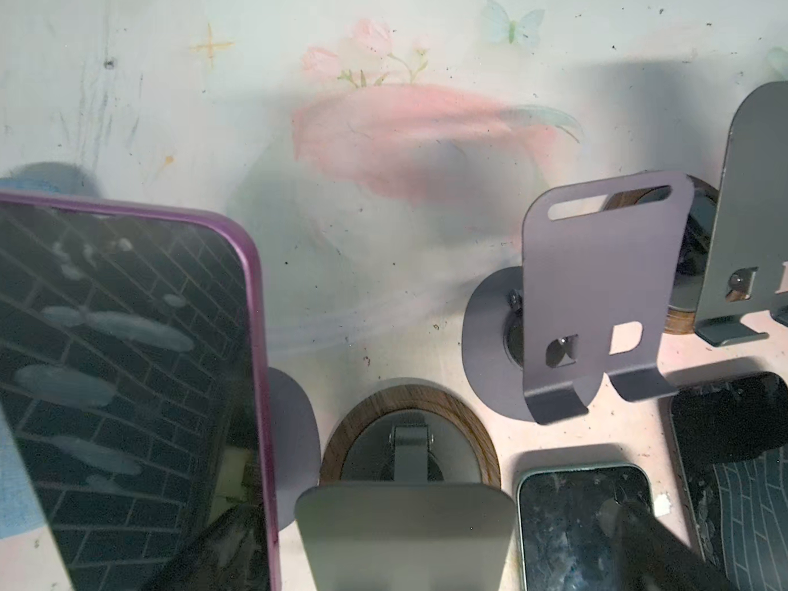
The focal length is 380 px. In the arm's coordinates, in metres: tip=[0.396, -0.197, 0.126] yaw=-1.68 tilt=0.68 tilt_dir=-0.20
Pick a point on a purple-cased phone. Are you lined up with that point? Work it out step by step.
Purple-cased phone: pixel (123, 398)
Spot straight below the gripper: (409, 447)
Gap right in the image ≈ -0.080 m
Gap up in the image ≈ 0.027 m
Image right, in the arm's axes = (cos(yaw), sin(yaw)) = (cos(-1.68), sin(-1.68)) = (-0.109, -0.994)
Image up, in the arm's axes = (-sin(yaw), cos(yaw)) = (0.994, -0.109)
Move = gap right × image right + gap up × image up = -0.080 × (-0.109, -0.994) + 0.027 × (0.994, -0.109) = (0.036, 0.077) m
New position = tip + move = (0.396, -0.197) + (0.036, 0.077) = (0.432, -0.120) m
Distance to move = √(0.036² + 0.077²) = 0.085 m
Lined up (within 0.02 m)? 0.085 ≥ 0.02, so no
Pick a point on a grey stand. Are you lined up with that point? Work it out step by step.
Grey stand: pixel (786, 197)
Spot straight below the gripper: (409, 447)
Gap right in the image ≈ 0.158 m
Gap up in the image ≈ 0.104 m
Image right, in the arm's axes = (cos(yaw), sin(yaw)) = (cos(-1.68), sin(-1.68)) = (-0.109, -0.994)
Image up, in the arm's axes = (-sin(yaw), cos(yaw)) = (0.994, -0.109)
Move = gap right × image right + gap up × image up = 0.158 × (-0.109, -0.994) + 0.104 × (0.994, -0.109) = (0.086, -0.168) m
New position = tip + move = (0.396, -0.197) + (0.086, -0.168) = (0.482, -0.365) m
Distance to move = √(0.086² + (-0.168)²) = 0.189 m
Lined up (within 0.02 m)? 0.189 ≥ 0.02, so no
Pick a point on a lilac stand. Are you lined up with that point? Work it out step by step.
Lilac stand: pixel (602, 291)
Spot straight below the gripper: (409, 447)
Gap right in the image ≈ 0.068 m
Gap up in the image ≈ 0.062 m
Image right, in the arm's axes = (cos(yaw), sin(yaw)) = (cos(-1.68), sin(-1.68)) = (-0.109, -0.994)
Image up, in the arm's axes = (-sin(yaw), cos(yaw)) = (0.994, -0.109)
Move = gap right × image right + gap up × image up = 0.068 × (-0.109, -0.994) + 0.062 × (0.994, -0.109) = (0.054, -0.074) m
New position = tip + move = (0.396, -0.197) + (0.054, -0.074) = (0.450, -0.271) m
Distance to move = √(0.054² + (-0.074)²) = 0.092 m
Lined up (within 0.02 m)? 0.092 ≥ 0.02, so no
